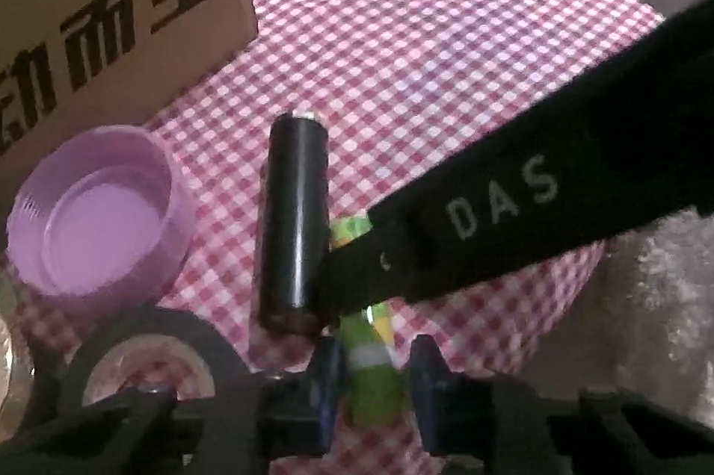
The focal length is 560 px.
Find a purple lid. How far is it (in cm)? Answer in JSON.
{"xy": [100, 222], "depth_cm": 20.1}
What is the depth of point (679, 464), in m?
0.065
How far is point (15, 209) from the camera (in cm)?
18.2
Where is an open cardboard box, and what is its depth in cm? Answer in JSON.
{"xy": [18, 10], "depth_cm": 15.0}
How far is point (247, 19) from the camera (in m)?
0.240
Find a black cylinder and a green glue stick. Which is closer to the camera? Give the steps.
Black cylinder: at (292, 226), depth ≈ 17.4 cm
Green glue stick: at (371, 377), depth ≈ 14.9 cm
Depths: 14.9 < 17.4
Answer: green glue stick
